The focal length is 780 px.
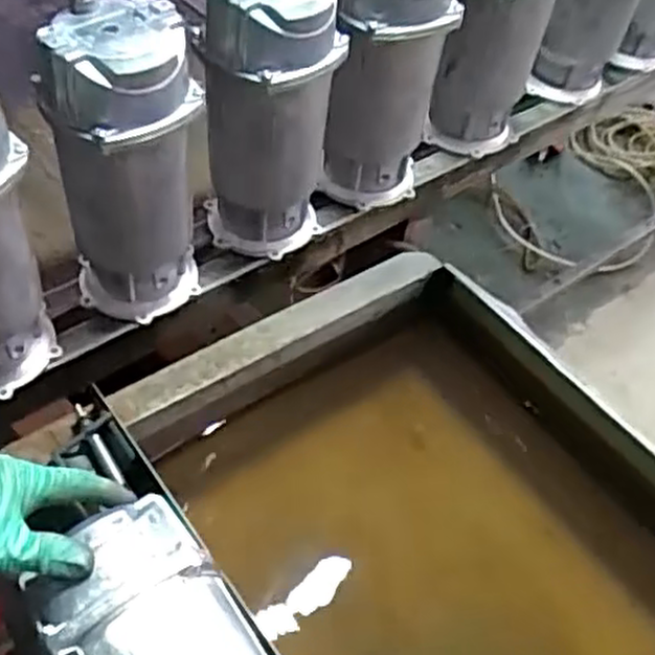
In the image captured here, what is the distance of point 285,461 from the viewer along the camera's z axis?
0.875 meters

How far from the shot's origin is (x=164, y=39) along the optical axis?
0.646 meters

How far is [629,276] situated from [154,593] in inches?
73.38

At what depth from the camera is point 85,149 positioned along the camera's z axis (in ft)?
2.173

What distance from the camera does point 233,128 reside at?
2.574 ft

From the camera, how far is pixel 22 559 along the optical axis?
494 mm

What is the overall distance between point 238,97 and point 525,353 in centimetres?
41.3

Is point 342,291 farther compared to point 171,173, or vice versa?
point 342,291

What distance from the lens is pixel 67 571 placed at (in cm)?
50.2

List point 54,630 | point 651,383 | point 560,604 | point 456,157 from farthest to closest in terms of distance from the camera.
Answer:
point 651,383, point 456,157, point 560,604, point 54,630

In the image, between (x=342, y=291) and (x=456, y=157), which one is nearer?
(x=342, y=291)

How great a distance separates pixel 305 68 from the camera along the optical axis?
0.732 meters

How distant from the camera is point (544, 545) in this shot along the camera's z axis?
0.893 meters

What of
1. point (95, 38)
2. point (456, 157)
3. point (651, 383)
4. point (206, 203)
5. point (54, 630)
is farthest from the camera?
point (651, 383)

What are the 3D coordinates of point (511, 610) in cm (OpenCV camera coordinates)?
(19.2, 29.8, 84.5)

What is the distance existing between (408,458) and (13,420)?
43.0 cm

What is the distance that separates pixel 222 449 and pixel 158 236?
0.252 metres

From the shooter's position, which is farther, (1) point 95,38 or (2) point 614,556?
(2) point 614,556

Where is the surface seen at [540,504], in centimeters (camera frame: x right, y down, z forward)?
(24.1, 20.2, 91.8)

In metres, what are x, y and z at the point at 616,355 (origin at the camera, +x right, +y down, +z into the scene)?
(0.704, 0.068, 1.993)

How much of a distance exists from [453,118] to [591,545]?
55.7 centimetres

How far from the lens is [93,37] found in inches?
24.92

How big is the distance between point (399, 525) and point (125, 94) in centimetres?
53.1
